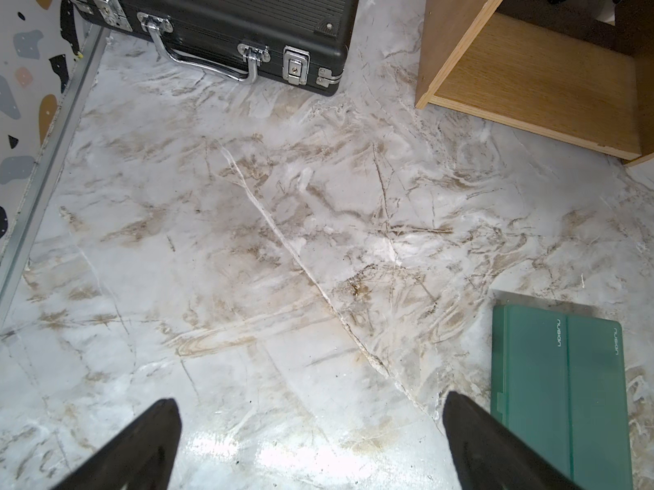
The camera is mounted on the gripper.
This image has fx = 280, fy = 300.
Prompt: Estimate the vertical offset, in the gripper's frame, from the end-effector axis to the large black briefcase @ (x=277, y=39). I need it in centimetres. Roughly is fine.
Response: Up: 14 centimetres

Prompt: How far to go forward till I'm level with the large black briefcase @ (x=277, y=39), in centimetres? Roughly is fine.
Response: ~27 centimetres

Prompt: Does reaching the large black briefcase @ (x=277, y=39) mean moving the hand left or right?
Response: Left

Prompt: Tell me how far the end effector's fingertips are from the dark green case @ (x=558, y=359). I need it in centimetres. Roughly is fine.
Response: ~33 centimetres

